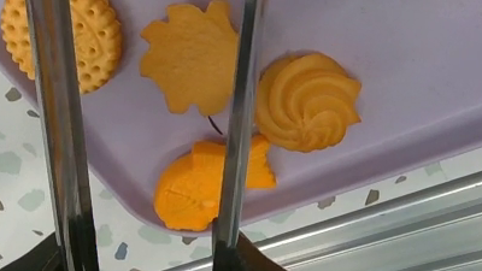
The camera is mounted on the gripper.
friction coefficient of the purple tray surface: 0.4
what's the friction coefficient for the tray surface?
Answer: The tray surface has a friction coefficient of 0.4.
Determine if the end effector, advanced 20 millimetres along its pointing direction, would still be short of the swirl cookie at <310, 100>.
Answer: Yes
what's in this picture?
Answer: A light purple tray holding several orange cookie-like pieces, with metallic gripper fingers in the foreground.
Is 60 millimetres more than the distance from the fingertips to the round cookie at <92, 33>?
Answer: No
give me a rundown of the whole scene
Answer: Four orange-toned cookie-like pieces sit on a light purple tray, seen between two metallic gripper fingers. The tray rests on a white speckled surface, and there's a ridged silver metal strip at the lower right.
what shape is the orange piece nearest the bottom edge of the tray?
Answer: It's shaped like a fish, with a rounded body and a tail.
